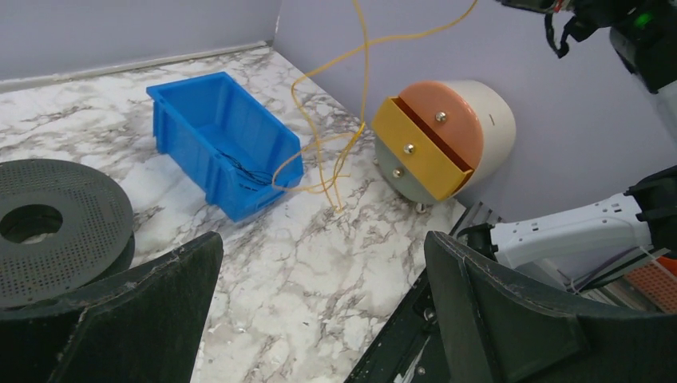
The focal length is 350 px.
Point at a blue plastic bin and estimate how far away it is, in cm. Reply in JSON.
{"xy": [219, 133], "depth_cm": 68.6}
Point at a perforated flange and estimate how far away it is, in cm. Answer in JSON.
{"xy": [62, 199], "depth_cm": 42.1}
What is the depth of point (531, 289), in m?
0.084
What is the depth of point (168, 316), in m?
0.100
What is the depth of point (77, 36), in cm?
61.9
